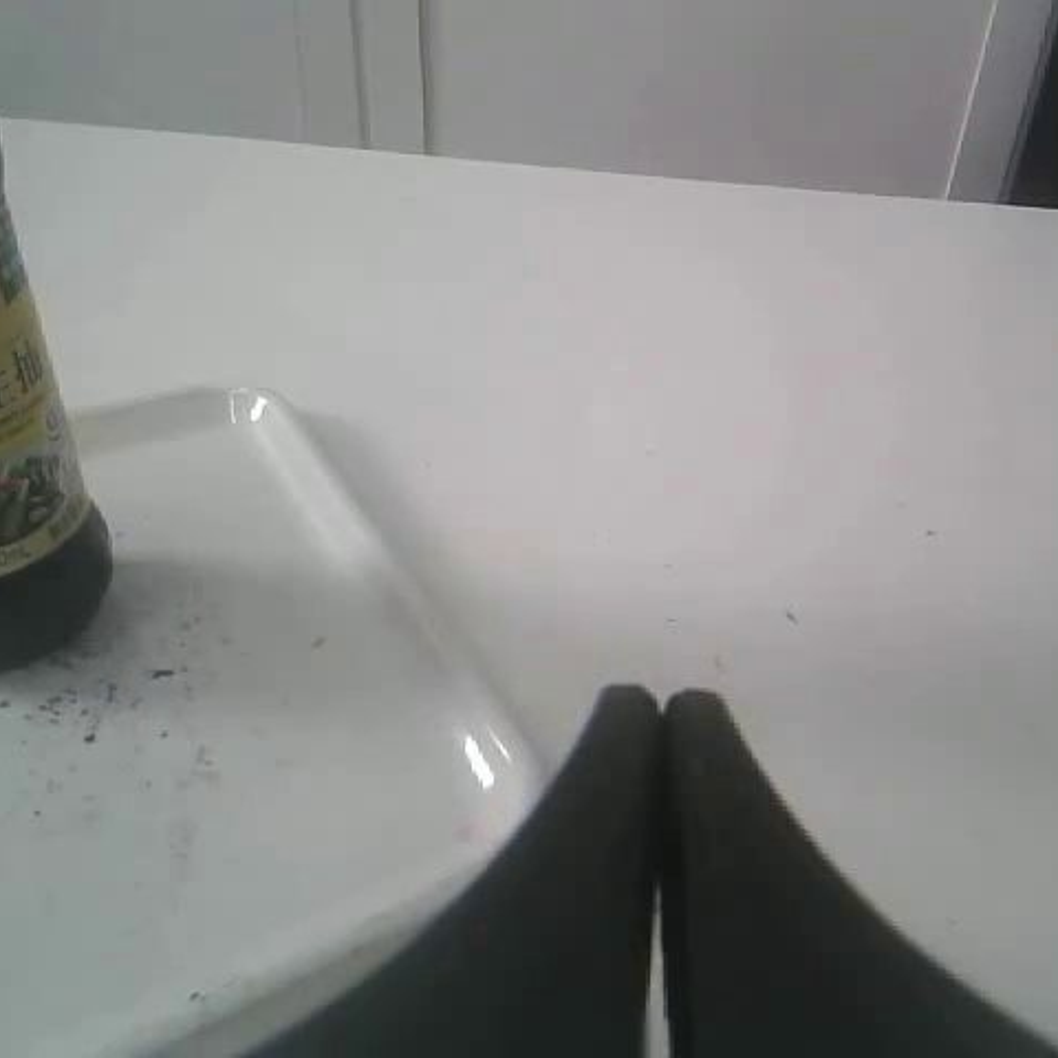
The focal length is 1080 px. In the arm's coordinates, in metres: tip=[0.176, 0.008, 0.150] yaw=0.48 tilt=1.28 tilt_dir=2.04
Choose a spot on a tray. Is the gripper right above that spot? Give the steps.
Tray: pixel (219, 799)
Going straight down, the gripper lands: below the image
Offset right in the image ~ -0.111 m
Offset up in the image ~ 0.106 m
Image right, in the arm's axes = (cos(yaw), sin(yaw)) = (cos(0.48), sin(0.48)) = (0.887, 0.462)
Image up, in the arm's axes = (-sin(yaw), cos(yaw)) = (-0.462, 0.887)
Move = offset right * image right + offset up * image up = -0.111 * (0.887, 0.462) + 0.106 * (-0.462, 0.887) = (-0.147, 0.043) m
Goal = tip + move = (0.176, 0.008) + (-0.147, 0.043) = (0.029, 0.051) m
Distance to move = sqrt((-0.147)**2 + 0.043**2) = 0.153 m
Lined up (within 0.02 m)? 0.153 >= 0.02, so no
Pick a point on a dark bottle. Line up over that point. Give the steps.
Dark bottle: pixel (34, 538)
Going straight down, the gripper lands: below the image
Offset right in the image ~ -0.167 m
Offset up in the image ~ 0.154 m
Image right, in the arm's axes = (cos(yaw), sin(yaw)) = (cos(0.48), sin(0.48)) = (0.887, 0.462)
Image up, in the arm's axes = (-sin(yaw), cos(yaw)) = (-0.462, 0.887)
Move = offset right * image right + offset up * image up = -0.167 * (0.887, 0.462) + 0.154 * (-0.462, 0.887) = (-0.219, 0.059) m
Goal = tip + move = (0.176, 0.008) + (-0.219, 0.059) = (-0.043, 0.067) m
Distance to move = sqrt((-0.219)**2 + 0.059**2) = 0.227 m
Lined up already (within 0.02 m)? 0.227 >= 0.02, so no
